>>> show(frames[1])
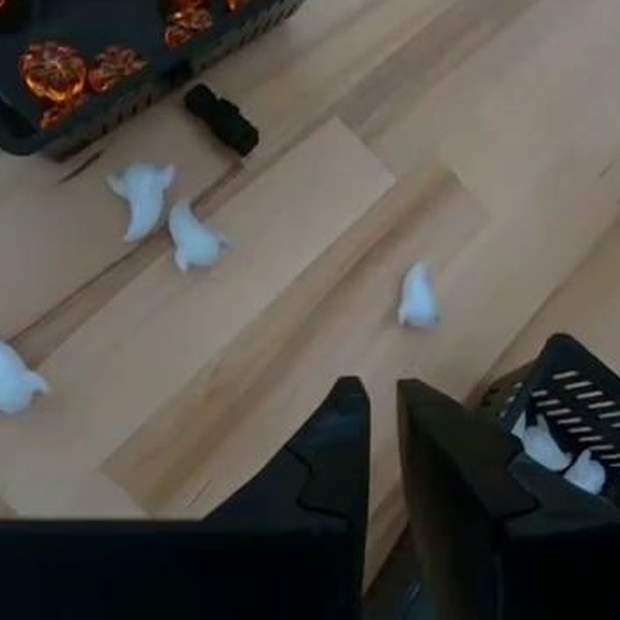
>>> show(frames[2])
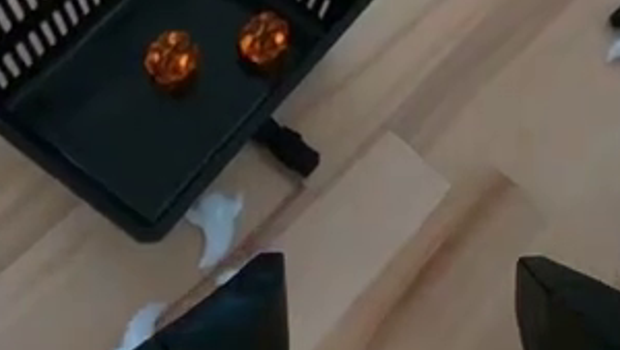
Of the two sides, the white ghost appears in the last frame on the left.
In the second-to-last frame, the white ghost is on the left.
